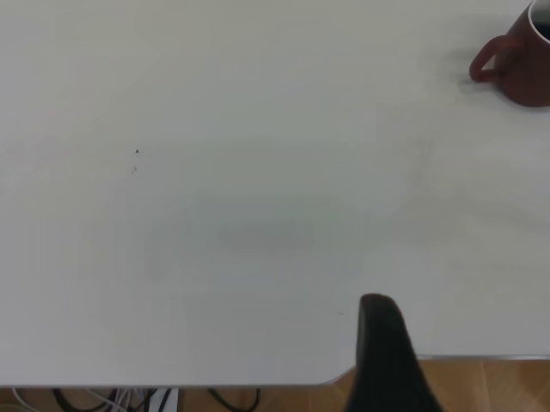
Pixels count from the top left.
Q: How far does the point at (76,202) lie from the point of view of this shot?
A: 52.3 cm
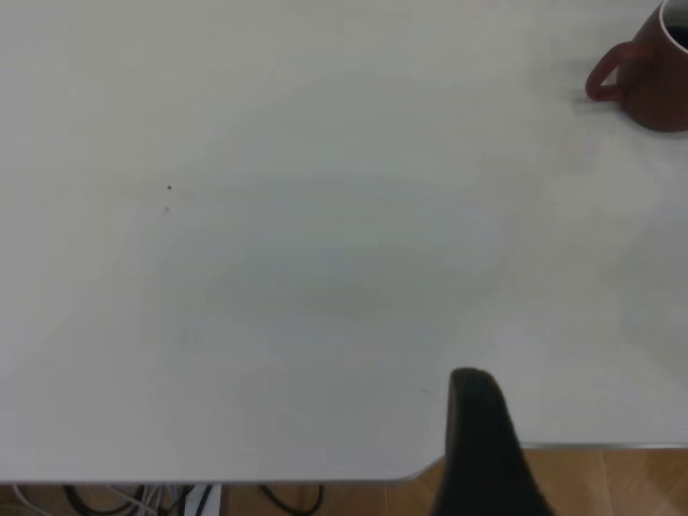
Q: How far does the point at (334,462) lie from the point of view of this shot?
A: 45.5 cm
